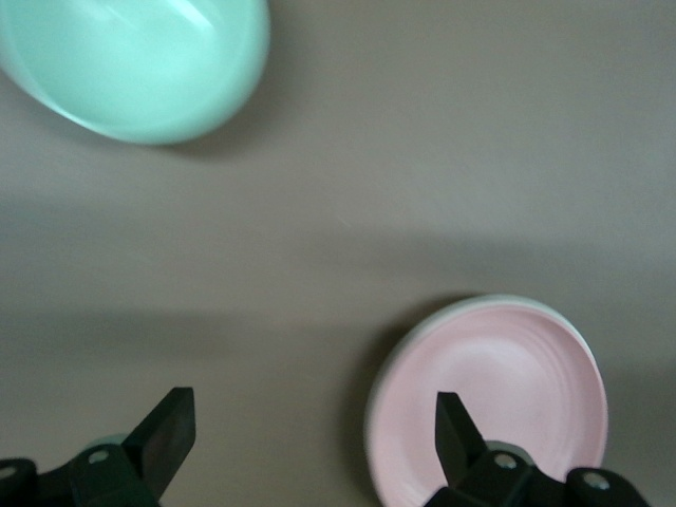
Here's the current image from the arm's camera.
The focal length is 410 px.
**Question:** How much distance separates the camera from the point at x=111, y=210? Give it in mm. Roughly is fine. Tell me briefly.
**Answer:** It's roughly 269 millimetres from the lens.

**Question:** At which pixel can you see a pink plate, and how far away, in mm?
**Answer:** x=498, y=392, 317 millimetres

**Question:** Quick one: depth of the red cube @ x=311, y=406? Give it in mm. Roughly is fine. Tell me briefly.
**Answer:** I don't see the red cube anywhere in the frame.

